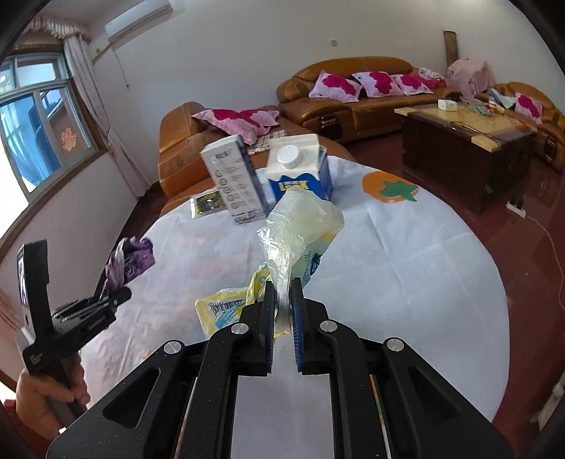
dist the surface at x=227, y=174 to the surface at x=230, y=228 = 91 mm.
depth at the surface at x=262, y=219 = 338 mm.
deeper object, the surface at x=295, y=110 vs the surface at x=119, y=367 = The surface at x=295, y=110.
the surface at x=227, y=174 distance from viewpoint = 289 mm.
